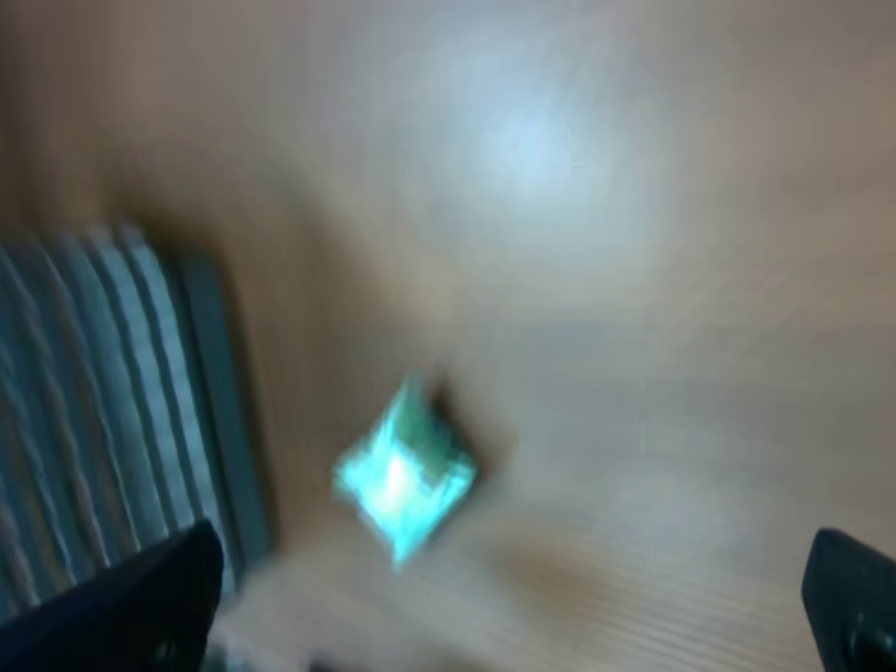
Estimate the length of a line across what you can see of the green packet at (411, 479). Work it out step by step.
Actual size ~ 7.5 cm
Edges: (365, 439), (449, 512)
Size in the image = sqrt((449 - 365)**2 + (512 - 439)**2) = 111 px
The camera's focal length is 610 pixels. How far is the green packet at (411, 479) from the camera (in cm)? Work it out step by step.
Distance = focal length * actual size / size in the image = 610 * 7.5 / 111 = 41.2 cm
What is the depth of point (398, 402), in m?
0.404
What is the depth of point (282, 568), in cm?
57.2
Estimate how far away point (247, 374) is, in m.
0.527
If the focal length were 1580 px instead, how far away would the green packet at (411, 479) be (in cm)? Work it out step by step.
Distance = focal length * actual size / size in the image = 1580 * 7.5 / 111 = 106.8 cm
